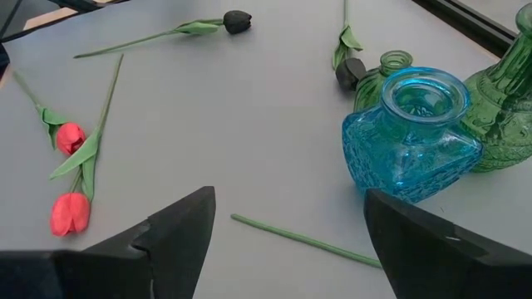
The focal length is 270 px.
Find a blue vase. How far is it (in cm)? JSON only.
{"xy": [411, 152], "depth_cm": 16.4}
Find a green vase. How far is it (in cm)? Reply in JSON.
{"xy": [396, 59], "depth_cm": 24.0}
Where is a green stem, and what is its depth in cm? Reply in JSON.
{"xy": [17, 75], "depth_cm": 50.1}
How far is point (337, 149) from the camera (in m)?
0.294
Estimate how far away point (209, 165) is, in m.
0.312
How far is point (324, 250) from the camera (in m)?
0.239
